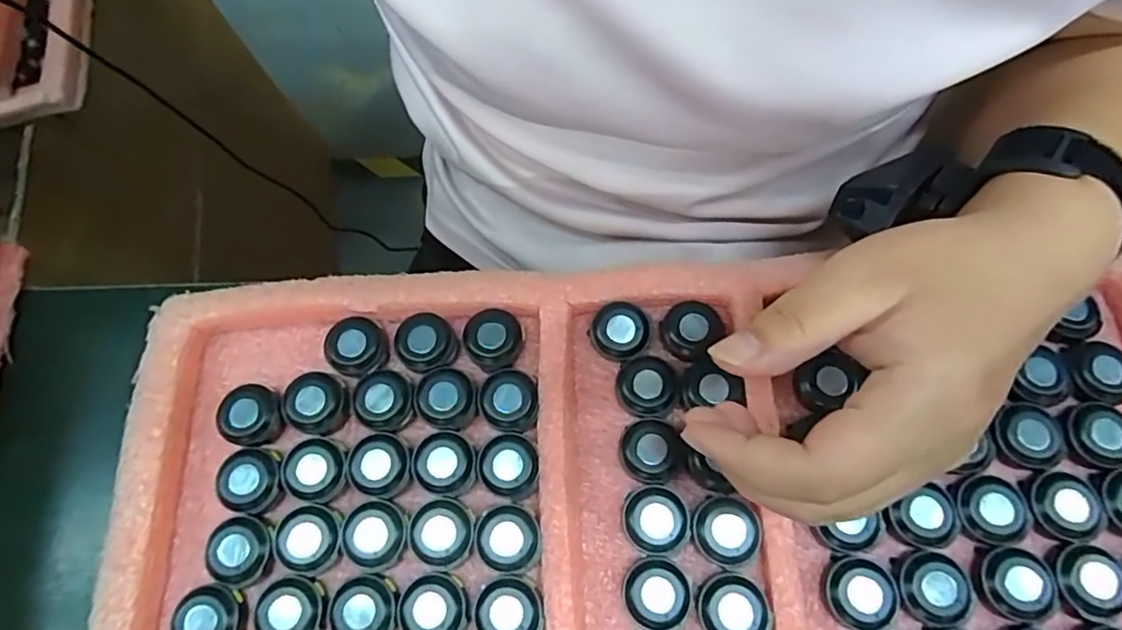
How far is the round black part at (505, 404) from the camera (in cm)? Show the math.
Edge pixels: (508, 369), (508, 431)
Real span: about 3.0 cm
Span in pixels = 431 - 369 = 62 px
Focal length: about 610 px
Depth = focal length * real span / span in pixels = 610 * 3.0 / 62 = 29.5 cm
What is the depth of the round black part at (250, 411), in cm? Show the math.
Edge pixels: (216, 421), (284, 422)
Real span: about 3.3 cm
Span in pixels = sqrt((284 - 216)^2 + (422 - 421)^2) = 68 px
Depth = focal length * real span / span in pixels = 610 * 3.3 / 68 = 29.6 cm
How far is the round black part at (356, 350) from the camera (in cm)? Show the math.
Edge pixels: (323, 346), (389, 346)
Real span: about 3.3 cm
Span in pixels = 389 - 323 = 66 px
Depth = focal length * real span / span in pixels = 610 * 3.3 / 66 = 30.5 cm
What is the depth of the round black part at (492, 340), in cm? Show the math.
Edge pixels: (492, 308), (492, 371)
Real span: about 3.1 cm
Span in pixels = 371 - 308 = 63 px
Depth = focal length * real span / span in pixels = 610 * 3.1 / 63 = 30.0 cm
